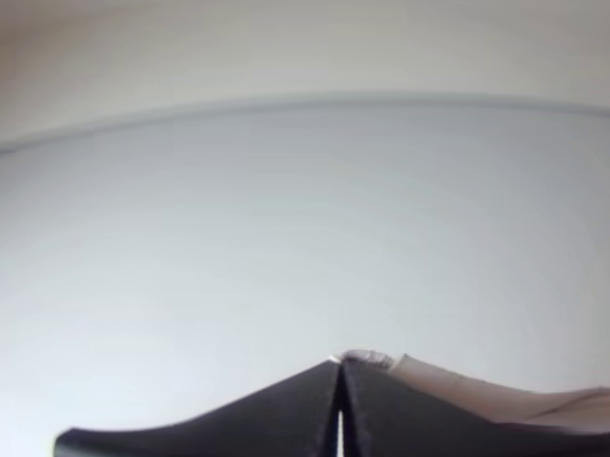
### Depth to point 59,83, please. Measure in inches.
32.9

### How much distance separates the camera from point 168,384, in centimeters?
59.8

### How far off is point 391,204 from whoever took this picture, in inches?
28.9

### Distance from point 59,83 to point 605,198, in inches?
50.6

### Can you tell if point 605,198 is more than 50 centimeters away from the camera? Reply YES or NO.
YES

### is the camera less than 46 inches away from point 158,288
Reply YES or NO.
YES

